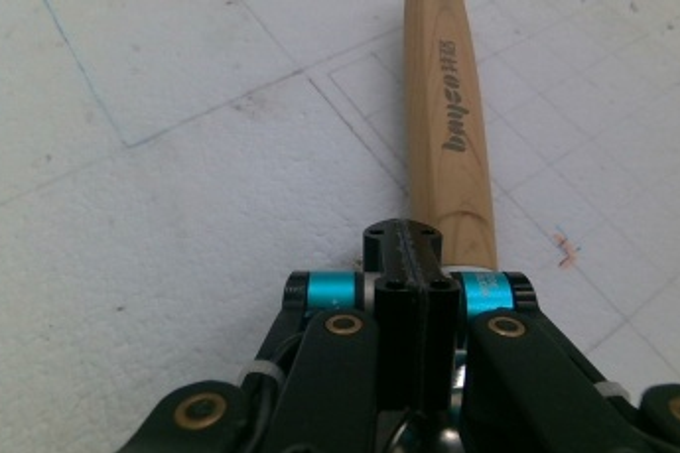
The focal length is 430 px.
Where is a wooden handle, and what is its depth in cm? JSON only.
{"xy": [444, 121], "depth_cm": 11.7}
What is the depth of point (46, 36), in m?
0.158
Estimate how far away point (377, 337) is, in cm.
6.8
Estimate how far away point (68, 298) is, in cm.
11.4
